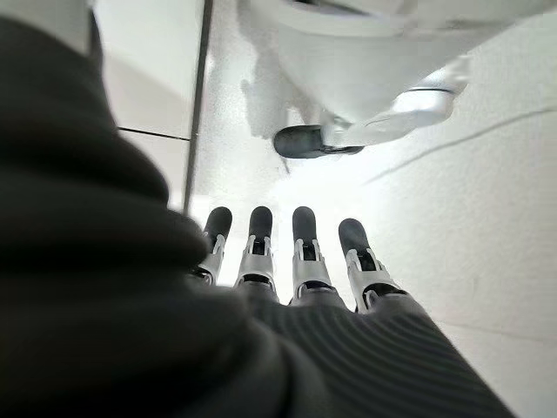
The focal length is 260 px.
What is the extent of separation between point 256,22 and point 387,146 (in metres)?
0.367

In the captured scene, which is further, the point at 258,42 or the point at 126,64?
the point at 258,42

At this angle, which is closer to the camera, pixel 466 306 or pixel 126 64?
pixel 126 64

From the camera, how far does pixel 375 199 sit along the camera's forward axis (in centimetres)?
55.2

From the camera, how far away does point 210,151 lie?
58.2 cm

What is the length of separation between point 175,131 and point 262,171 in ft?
0.675

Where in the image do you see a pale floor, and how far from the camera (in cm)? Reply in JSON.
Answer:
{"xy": [487, 210], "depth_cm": 51.9}

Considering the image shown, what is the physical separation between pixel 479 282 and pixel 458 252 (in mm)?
79

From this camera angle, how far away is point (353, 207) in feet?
1.842

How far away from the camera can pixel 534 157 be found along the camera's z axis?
488 millimetres

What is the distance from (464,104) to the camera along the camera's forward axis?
0.499 m

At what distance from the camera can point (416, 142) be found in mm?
523

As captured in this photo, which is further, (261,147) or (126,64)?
(261,147)

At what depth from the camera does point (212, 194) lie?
0.600m

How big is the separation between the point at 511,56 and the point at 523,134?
0.150m

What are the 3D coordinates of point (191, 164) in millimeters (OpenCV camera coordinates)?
(-142, -102, 557)

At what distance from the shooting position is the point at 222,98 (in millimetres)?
556

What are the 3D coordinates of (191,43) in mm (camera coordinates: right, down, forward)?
(-112, -288, 441)
